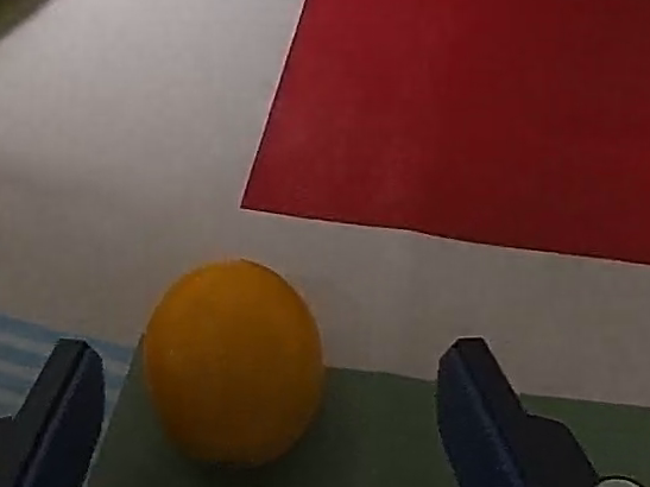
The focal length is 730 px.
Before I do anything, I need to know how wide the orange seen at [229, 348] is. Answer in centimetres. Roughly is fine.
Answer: approx. 3 centimetres
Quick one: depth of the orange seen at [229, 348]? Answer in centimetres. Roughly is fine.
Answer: approx. 12 centimetres
